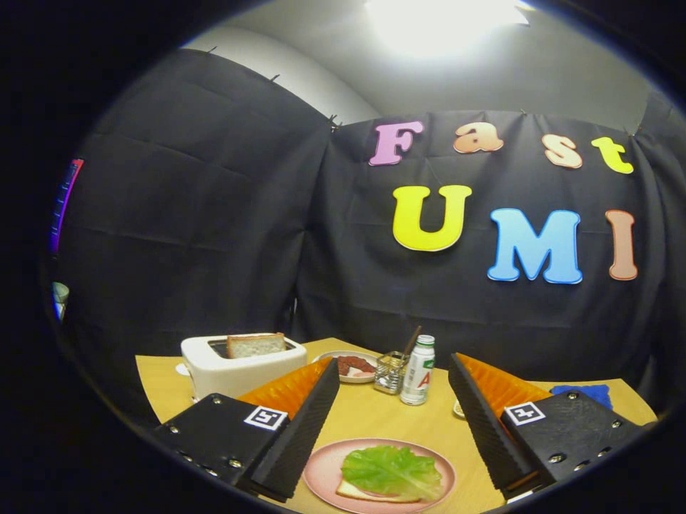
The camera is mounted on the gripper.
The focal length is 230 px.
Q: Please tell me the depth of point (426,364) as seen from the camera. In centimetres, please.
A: Maybe 38.3 cm.
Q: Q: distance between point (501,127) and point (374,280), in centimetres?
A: Looks like 93.4 cm.
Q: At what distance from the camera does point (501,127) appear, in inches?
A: Approximately 25.5 in.
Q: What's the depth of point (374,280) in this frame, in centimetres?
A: It's about 85.2 cm away.
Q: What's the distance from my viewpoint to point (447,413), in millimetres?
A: It's roughly 340 mm from the lens.
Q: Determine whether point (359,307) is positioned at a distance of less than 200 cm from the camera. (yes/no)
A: yes
